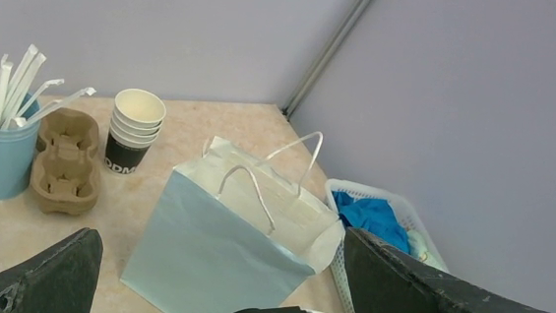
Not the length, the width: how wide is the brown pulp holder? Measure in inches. 3.8
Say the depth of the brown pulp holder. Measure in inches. 28.3
